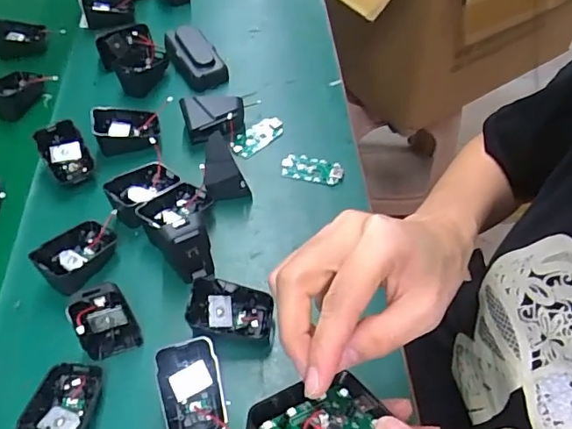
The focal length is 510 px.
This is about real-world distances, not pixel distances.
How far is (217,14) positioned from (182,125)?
257 mm

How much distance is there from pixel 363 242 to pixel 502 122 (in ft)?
0.716

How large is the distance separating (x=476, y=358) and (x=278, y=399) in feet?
0.551

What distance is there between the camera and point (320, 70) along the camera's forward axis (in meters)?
0.637

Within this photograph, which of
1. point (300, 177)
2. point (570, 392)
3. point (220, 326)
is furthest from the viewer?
point (300, 177)

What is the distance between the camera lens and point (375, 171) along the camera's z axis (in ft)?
5.079

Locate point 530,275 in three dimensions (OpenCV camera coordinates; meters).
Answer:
(0.140, 0.035, 0.289)

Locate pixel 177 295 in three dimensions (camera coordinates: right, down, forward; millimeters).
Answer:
(-98, 73, 456)

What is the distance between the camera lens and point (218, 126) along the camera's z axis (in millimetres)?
549

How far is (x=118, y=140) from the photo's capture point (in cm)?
53.7

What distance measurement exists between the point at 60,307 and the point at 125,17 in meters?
0.440

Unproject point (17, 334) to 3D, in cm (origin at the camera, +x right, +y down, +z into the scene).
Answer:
(-22.9, 10.2, 43.0)

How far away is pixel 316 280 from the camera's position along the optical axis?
242 millimetres

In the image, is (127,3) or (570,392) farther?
(127,3)

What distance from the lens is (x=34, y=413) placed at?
1.211 feet

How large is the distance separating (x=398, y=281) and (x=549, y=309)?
0.318 feet

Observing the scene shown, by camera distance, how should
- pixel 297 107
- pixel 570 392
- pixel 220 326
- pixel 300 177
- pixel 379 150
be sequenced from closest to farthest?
pixel 570 392, pixel 220 326, pixel 300 177, pixel 297 107, pixel 379 150

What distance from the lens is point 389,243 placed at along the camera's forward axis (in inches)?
9.35

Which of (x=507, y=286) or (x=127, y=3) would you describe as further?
(x=127, y=3)

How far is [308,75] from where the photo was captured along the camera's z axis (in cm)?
63.4

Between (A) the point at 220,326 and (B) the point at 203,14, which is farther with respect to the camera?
(B) the point at 203,14

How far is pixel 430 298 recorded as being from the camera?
0.807 ft

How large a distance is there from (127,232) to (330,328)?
0.323m
